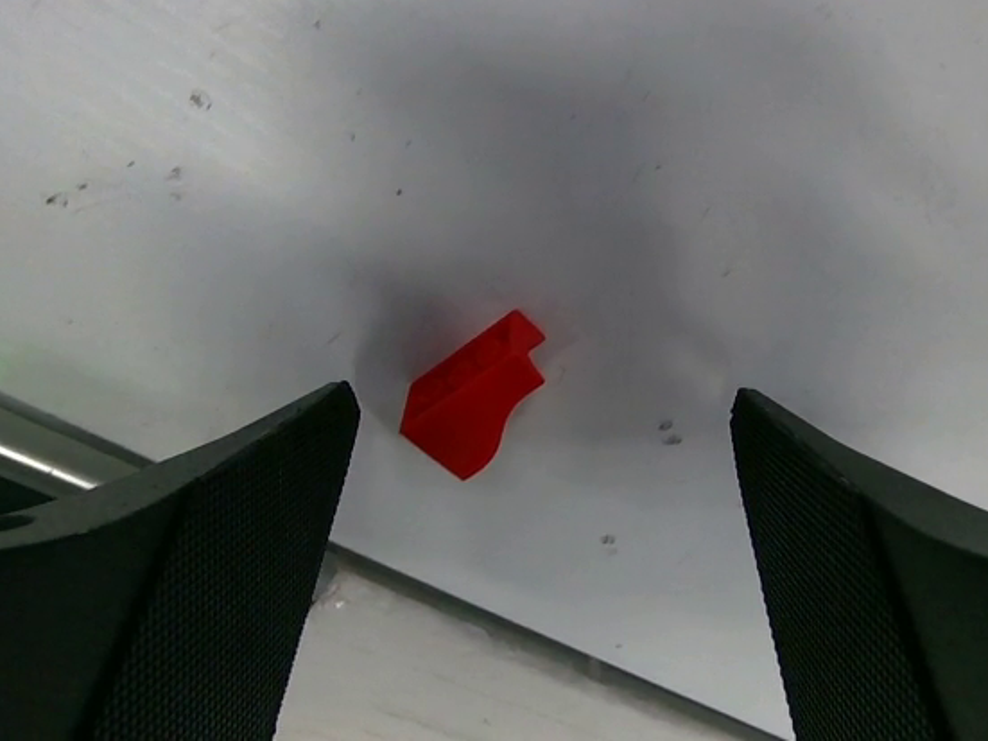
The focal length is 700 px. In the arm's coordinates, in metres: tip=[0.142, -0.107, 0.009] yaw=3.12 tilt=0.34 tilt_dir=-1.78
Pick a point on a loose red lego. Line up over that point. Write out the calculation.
Loose red lego: at (472, 401)
Spot straight below the gripper: (538, 381)
Gap right in the image ~ -0.013 m
Gap up in the image ~ 0.006 m (as if seen from straight overhead; perspective puts the point's pixel below the landing spot)
Image right, in the arm's axes = (cos(yaw), sin(yaw)) = (cos(3.12), sin(3.12)) = (-1.000, 0.022)
Image up, in the arm's axes = (-sin(yaw), cos(yaw)) = (-0.022, -1.000)
Move = gap right * image right + gap up * image up = -0.013 * (-1.000, 0.022) + 0.006 * (-0.022, -1.000) = (0.013, -0.006) m
Goal = tip + move = (0.142, -0.107) + (0.013, -0.006) = (0.155, -0.113) m
Length of the move = sqrt(0.013**2 + (-0.006)**2) = 0.014 m
Already lined up (within 0.02 m)? 0.014 < 0.02, so yes
